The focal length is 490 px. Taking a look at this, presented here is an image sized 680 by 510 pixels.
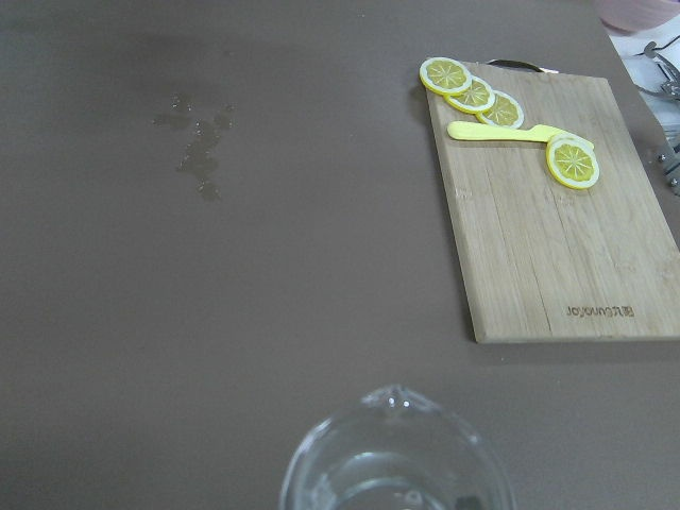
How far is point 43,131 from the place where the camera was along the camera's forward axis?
1.412 feet

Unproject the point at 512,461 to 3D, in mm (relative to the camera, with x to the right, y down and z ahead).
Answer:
(134, 163, 383)

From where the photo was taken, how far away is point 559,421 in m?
0.406

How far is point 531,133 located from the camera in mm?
521

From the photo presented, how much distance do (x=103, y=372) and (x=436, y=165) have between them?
1.168ft

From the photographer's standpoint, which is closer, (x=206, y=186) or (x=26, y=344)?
(x=26, y=344)

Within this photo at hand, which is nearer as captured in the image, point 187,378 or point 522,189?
point 187,378

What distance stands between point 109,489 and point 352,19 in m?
0.532

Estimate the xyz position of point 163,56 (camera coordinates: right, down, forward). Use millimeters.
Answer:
(-181, -199, 497)

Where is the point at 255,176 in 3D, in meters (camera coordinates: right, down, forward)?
(-0.079, -0.071, 0.454)

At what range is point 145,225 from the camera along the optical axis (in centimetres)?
41.0

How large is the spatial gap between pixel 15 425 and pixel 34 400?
0.019 m

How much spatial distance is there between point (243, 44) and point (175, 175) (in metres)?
0.186

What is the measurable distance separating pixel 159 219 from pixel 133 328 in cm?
9.7

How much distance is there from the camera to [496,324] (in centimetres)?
41.6

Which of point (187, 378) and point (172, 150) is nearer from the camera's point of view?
point (187, 378)

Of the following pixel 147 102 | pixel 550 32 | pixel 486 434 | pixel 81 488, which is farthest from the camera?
pixel 550 32

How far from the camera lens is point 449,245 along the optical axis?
1.522 feet

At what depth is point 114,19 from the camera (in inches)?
19.95

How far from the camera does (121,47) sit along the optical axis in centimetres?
49.2

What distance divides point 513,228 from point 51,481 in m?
0.419

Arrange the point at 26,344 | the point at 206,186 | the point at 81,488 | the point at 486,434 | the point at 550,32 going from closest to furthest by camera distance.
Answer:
the point at 81,488 < the point at 26,344 < the point at 486,434 < the point at 206,186 < the point at 550,32

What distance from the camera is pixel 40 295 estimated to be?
0.367 meters
